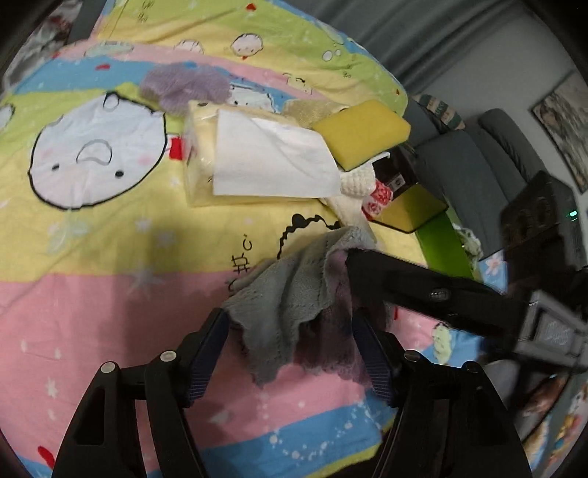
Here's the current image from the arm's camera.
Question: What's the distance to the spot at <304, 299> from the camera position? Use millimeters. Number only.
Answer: 119

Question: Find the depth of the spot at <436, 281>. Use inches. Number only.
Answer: 2.9

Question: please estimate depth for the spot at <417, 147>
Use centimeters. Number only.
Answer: 83.2

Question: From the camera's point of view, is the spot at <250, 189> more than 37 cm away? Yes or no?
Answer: No

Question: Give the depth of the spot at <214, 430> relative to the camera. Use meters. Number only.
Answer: 0.095

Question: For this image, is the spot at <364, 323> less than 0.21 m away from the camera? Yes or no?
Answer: Yes

